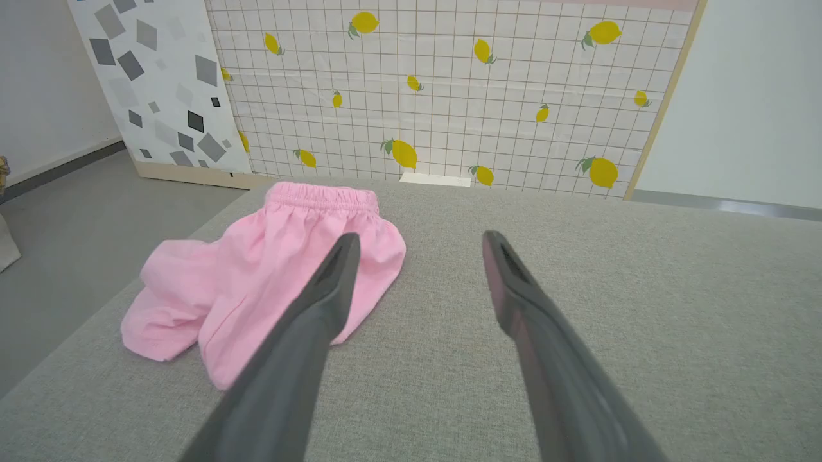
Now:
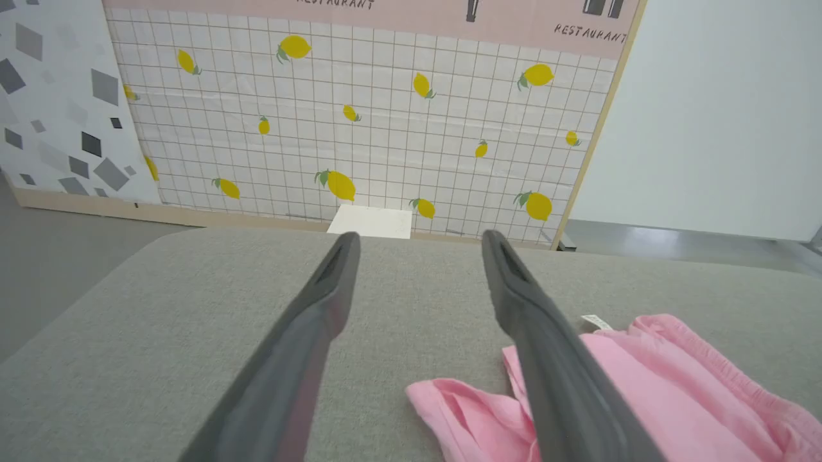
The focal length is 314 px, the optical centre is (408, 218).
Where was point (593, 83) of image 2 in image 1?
[666, 38]
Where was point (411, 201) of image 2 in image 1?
[470, 168]
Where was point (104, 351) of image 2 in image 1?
hidden
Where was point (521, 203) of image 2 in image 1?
[584, 169]
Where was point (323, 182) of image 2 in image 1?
[388, 151]
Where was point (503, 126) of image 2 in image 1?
[566, 89]
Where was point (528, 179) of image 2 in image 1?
[592, 143]
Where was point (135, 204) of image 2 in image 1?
[230, 173]
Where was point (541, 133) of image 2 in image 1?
[607, 94]
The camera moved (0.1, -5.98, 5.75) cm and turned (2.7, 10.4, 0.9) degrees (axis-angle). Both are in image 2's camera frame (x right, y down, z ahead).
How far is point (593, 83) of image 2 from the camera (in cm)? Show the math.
Match in image 1: (666, 38)
Lens distortion: too large to triangulate
Depth ≈ 75.3 cm
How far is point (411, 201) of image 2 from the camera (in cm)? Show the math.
Match in image 1: (470, 168)
Lens distortion: small
Corrected for the turn = (470, 168) rotated by (-2.7, -10.4, -0.9) degrees = (411, 183)
Shift in y = 183 − 201 = -18 px
Pixels from centre = 183 − 218 = -35 px
Depth = (focal length × move down − pixels from centre × move ahead) / shift = (314 × (-5.98) − (-35) × 5.75) / (-18) = (-1877.72 − (-201.25)) / (-18) = -1676.47 / (-18) = 93.1 cm
